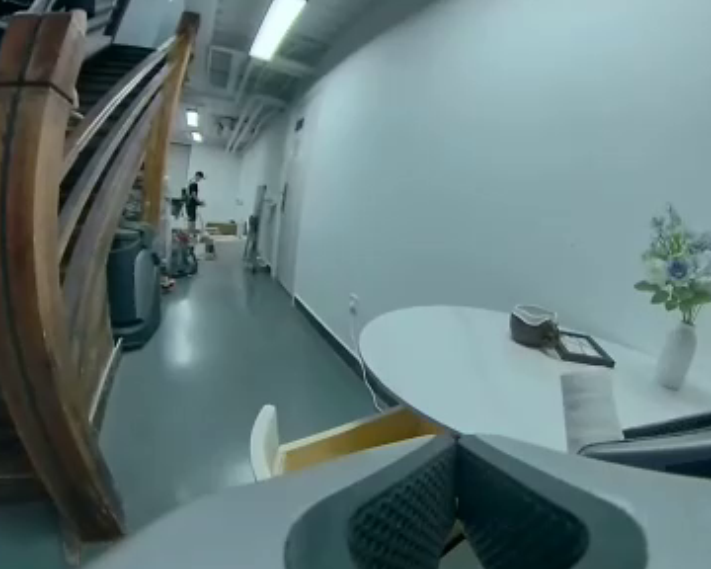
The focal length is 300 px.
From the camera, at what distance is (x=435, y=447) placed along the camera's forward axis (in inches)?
3.53

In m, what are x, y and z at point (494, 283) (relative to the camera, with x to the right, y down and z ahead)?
(0.449, -0.005, 0.899)

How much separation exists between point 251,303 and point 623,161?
2873 millimetres

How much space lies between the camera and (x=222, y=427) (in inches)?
49.76

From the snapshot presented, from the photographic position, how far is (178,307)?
2537 millimetres

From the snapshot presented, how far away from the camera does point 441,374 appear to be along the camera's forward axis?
1.329ft

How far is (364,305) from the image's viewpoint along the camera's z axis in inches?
67.17

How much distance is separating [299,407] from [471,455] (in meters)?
1.51

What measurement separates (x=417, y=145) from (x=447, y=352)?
1.13 meters

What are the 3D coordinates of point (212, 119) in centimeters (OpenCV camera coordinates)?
(-230.3, -246.5, 434.0)

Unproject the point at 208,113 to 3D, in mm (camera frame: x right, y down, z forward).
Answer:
(-2352, -2530, 4269)

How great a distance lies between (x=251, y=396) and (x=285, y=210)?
7.675 feet

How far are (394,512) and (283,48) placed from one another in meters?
3.79

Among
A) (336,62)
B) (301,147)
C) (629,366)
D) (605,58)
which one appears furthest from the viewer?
(301,147)

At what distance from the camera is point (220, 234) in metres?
4.65

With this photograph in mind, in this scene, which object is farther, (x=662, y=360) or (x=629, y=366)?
(x=629, y=366)

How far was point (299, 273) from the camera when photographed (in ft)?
9.24

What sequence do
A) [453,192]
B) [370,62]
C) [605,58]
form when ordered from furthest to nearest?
1. [370,62]
2. [453,192]
3. [605,58]

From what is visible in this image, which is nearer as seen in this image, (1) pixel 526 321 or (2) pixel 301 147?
(1) pixel 526 321

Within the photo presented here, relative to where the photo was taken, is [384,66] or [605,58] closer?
[605,58]

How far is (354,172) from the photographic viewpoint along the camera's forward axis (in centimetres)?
187.1

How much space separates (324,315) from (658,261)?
6.843ft

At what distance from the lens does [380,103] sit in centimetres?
163.6
